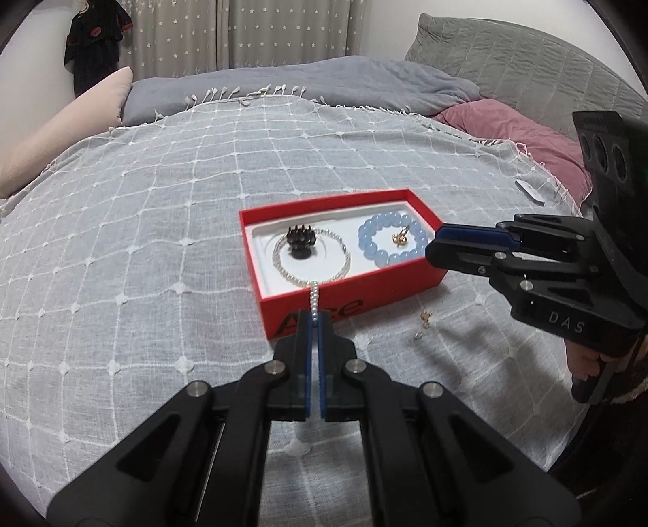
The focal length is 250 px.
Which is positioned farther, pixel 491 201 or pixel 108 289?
pixel 491 201

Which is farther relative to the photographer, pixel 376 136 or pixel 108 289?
pixel 376 136

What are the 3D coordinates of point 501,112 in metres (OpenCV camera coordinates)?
(0.723, -0.550, 0.626)

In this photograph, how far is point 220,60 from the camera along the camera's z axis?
1.517 m

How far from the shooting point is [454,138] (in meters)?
0.545

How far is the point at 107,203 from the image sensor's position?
287mm

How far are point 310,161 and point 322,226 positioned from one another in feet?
0.682

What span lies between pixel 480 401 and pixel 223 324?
0.225 metres

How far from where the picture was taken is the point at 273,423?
14.0cm

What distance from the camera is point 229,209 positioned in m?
0.286

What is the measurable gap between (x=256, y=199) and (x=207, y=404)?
10.57 inches

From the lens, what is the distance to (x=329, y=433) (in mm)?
137

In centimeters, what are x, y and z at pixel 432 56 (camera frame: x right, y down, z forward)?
(71.6, -119.6, 100.7)

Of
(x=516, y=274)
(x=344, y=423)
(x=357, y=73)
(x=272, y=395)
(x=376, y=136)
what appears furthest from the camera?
(x=357, y=73)

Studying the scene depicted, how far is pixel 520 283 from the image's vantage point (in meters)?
0.084

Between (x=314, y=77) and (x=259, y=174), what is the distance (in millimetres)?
860

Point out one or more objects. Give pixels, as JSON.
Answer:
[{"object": "short bead strand", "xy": [314, 299]}]

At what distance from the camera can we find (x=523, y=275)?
0.289ft
